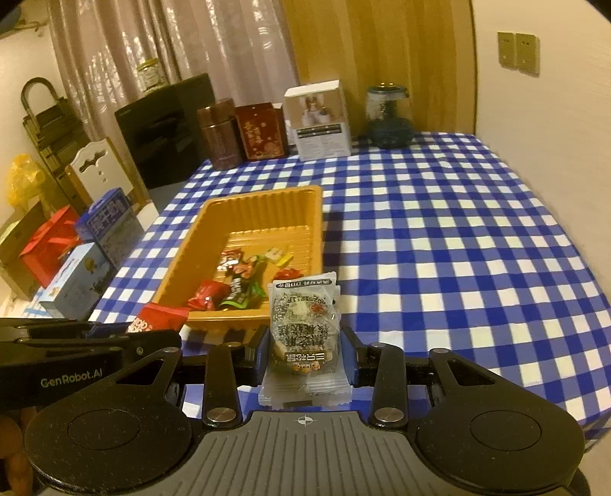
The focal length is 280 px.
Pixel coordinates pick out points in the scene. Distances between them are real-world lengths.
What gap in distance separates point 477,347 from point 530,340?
76 mm

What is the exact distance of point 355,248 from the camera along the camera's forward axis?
429 millimetres

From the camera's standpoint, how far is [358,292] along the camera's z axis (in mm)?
365

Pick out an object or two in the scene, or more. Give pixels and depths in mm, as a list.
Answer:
- red packet (160, 319): 183 mm

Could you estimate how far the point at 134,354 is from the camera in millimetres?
134

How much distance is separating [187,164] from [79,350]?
1004 millimetres

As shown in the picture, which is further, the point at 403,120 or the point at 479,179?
the point at 403,120

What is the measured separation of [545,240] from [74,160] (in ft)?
5.805

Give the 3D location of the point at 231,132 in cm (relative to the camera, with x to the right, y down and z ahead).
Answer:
(-19.7, -35.8, 70.5)

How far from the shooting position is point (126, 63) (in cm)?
124.1

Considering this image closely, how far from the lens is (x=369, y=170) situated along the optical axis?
1.990ft

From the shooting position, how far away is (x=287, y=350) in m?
0.133

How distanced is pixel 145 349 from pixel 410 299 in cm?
29.8

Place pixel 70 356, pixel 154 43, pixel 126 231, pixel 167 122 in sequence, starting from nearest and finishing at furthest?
pixel 70 356
pixel 167 122
pixel 126 231
pixel 154 43

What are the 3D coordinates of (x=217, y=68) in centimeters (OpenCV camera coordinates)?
(-50.7, -114.4, 132.8)

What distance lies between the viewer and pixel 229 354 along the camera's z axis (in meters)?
0.089

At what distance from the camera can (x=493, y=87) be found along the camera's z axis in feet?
1.660

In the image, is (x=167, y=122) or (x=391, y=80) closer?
(x=391, y=80)
